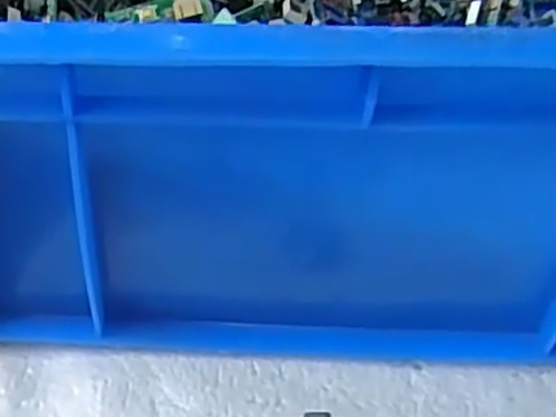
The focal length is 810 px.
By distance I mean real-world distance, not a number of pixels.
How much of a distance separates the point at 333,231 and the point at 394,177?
0.107 feet

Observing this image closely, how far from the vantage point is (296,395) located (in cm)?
27.1

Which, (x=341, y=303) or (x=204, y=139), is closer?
(x=204, y=139)

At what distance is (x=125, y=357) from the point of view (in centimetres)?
27.3

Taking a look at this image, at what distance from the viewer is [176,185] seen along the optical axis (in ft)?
0.771

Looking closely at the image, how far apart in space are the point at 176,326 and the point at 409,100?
11.5 cm

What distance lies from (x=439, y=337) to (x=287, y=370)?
5.2 centimetres

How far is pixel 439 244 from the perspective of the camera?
0.256 metres

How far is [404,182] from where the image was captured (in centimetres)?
22.8

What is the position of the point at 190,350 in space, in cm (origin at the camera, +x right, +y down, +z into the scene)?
(-3.0, 4.9, 27.4)

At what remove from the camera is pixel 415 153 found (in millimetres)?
216

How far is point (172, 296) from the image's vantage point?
28.3 centimetres

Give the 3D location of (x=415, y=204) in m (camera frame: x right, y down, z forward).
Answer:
(0.037, -0.001, 0.238)

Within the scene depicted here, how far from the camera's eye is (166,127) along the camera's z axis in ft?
0.677

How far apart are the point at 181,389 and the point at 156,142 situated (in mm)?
96

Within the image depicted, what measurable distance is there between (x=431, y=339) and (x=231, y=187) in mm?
94

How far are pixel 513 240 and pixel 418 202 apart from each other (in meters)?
0.035

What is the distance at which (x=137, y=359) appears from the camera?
0.896ft

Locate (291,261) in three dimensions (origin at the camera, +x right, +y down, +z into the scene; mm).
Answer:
(4, 18, 267)
